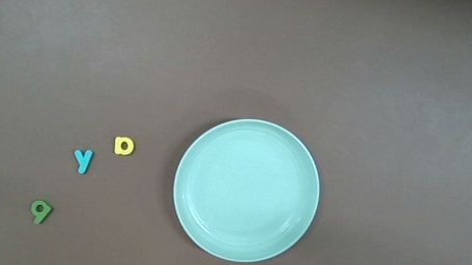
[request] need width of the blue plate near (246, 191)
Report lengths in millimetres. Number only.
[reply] 198
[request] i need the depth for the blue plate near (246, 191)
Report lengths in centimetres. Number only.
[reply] 56
